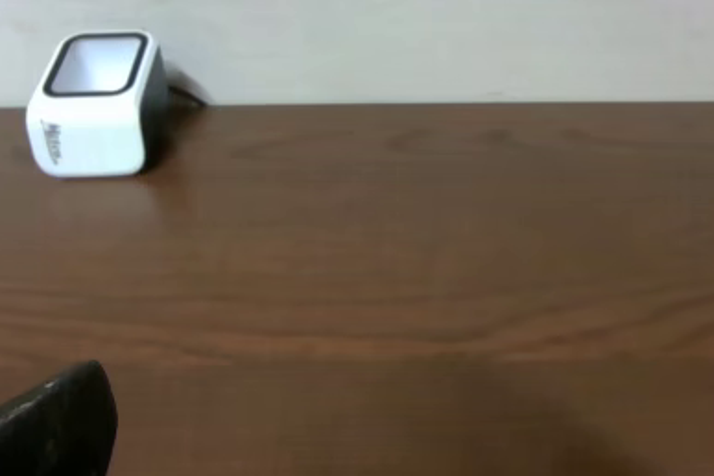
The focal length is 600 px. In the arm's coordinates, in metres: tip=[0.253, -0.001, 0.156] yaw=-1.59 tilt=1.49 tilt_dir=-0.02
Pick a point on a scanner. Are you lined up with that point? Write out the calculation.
Scanner: pixel (96, 104)
Spot straight below the gripper: below the picture
Gap right in the picture ≈ -0.241 m
Gap up in the picture ≈ 0.366 m
Picture right, in the arm's axes = (cos(yaw), sin(yaw)) = (cos(-1.59), sin(-1.59)) = (-0.019, -1.000)
Picture up, in the arm's axes = (-sin(yaw), cos(yaw)) = (1.000, -0.019)
Move = gap right × picture right + gap up × picture up = -0.241 × (-0.019, -1.000) + 0.366 × (1.000, -0.019) = (0.371, 0.234) m
New position = tip + move = (0.253, -0.001) + (0.371, 0.234) = (0.624, 0.233) m
Distance to move = √(0.371² + 0.234²) = 0.439 m
Lined up (within 0.02 m)? 0.439 ≥ 0.02, so no
